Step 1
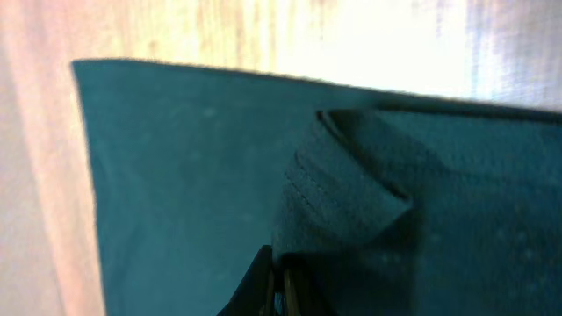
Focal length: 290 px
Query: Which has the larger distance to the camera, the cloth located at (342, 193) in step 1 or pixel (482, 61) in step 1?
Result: the cloth located at (342, 193) in step 1
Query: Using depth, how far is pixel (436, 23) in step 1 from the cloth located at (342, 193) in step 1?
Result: around 7.8 cm
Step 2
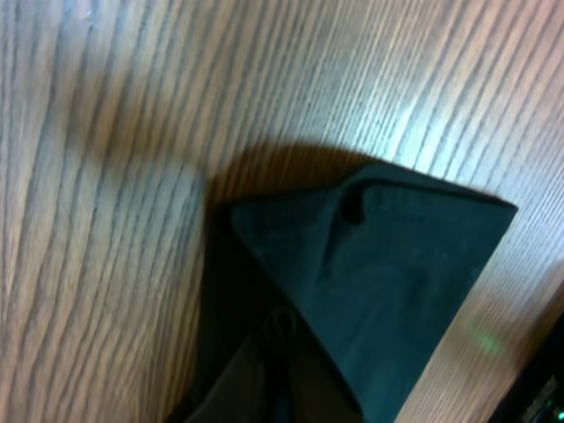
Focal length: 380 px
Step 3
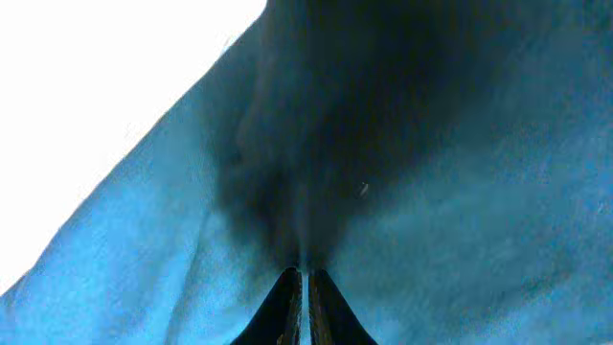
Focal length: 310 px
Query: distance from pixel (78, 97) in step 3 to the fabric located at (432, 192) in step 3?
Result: around 10.6 cm
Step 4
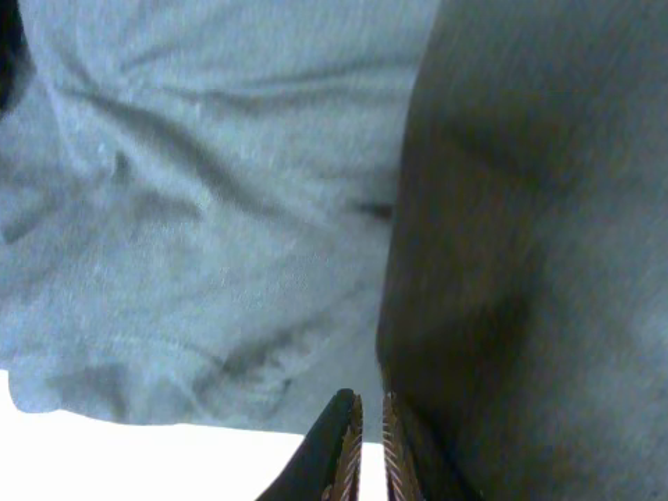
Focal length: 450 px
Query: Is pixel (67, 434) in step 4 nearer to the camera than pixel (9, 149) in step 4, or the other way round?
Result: pixel (9, 149) in step 4
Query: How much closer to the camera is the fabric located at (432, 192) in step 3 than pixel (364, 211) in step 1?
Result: 3.9 cm
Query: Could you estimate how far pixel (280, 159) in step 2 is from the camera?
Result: around 18.8 cm
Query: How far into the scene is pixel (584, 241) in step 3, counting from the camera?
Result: around 8.9 cm
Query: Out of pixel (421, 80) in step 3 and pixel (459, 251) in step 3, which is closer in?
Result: pixel (421, 80) in step 3
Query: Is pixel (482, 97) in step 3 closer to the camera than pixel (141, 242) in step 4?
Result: yes
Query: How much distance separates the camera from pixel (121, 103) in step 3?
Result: around 8.8 cm
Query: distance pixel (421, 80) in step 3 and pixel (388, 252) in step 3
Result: around 5.5 cm
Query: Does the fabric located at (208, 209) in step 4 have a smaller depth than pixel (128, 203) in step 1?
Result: yes
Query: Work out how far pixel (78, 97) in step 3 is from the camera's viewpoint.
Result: around 8.9 cm
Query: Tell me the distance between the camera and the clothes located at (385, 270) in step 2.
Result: around 22.9 cm
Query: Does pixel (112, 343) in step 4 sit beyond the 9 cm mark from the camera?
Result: yes
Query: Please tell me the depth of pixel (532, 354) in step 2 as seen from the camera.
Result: around 29.5 cm
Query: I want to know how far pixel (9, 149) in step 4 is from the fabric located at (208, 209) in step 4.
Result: around 9.4 cm
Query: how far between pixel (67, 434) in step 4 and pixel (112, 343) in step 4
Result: around 8.4 cm
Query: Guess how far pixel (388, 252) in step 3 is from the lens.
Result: around 10.1 cm
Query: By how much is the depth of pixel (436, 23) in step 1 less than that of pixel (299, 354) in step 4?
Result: 7.8 cm
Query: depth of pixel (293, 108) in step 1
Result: around 14.2 cm
